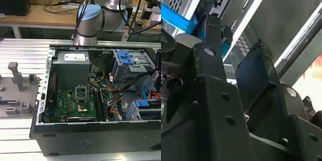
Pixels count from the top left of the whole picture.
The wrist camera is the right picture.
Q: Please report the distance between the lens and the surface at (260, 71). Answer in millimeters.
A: roughly 141 mm
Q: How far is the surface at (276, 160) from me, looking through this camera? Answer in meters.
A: roughly 0.088 m
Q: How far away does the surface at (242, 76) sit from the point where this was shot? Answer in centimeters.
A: roughly 15.1 cm
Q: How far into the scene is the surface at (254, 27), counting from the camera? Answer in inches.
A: roughly 11.6 in
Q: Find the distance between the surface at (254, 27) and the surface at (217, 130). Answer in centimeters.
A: roughly 23.0 cm
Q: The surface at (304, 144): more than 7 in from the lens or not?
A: nope
